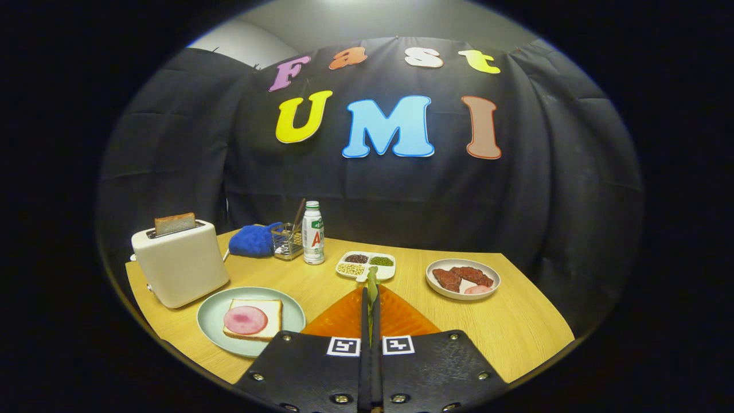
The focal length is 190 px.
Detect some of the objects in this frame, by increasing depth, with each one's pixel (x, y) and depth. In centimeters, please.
- pink ham slice: [242, 319]; 20.8 cm
- bread slice: [272, 308]; 26.5 cm
- cooked meat patty: [451, 281]; 42.5 cm
- cooked meat patty: [469, 273]; 45.6 cm
- white divided plate: [383, 272]; 47.9 cm
- blue cloth: [251, 241]; 49.8 cm
- white bottle: [312, 234]; 50.3 cm
- white divided plate: [447, 264]; 52.2 cm
- metal wire basket: [287, 240]; 53.0 cm
- blue letter M: [408, 116]; 62.7 cm

